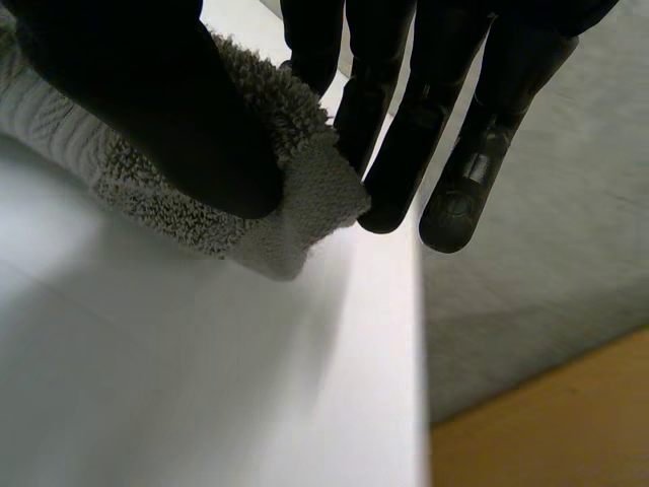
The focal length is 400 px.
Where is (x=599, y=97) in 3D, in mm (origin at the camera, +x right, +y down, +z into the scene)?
(389, -198, 551)

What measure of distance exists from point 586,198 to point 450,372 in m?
0.47

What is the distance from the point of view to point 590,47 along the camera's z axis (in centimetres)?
52.2

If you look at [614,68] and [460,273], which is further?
[460,273]

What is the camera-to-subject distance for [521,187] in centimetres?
63.9

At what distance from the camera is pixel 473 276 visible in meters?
0.75

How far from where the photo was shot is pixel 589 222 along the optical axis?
0.65 metres

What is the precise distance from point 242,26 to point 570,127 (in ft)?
1.57

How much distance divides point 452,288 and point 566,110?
14.21 inches

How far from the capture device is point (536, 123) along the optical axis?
1.915ft

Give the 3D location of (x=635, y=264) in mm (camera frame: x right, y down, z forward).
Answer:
(536, 41, 674)

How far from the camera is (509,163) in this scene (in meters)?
0.62

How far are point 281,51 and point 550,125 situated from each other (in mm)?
400

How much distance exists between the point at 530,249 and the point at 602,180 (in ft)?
0.50

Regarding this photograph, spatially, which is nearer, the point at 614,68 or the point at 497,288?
the point at 614,68

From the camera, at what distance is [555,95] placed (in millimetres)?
559

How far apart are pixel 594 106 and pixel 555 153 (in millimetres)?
79

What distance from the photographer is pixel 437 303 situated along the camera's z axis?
799mm

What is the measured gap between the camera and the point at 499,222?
0.68 metres

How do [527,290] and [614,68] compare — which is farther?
[527,290]

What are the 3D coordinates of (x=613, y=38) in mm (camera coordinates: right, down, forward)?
(378, -261, 512)
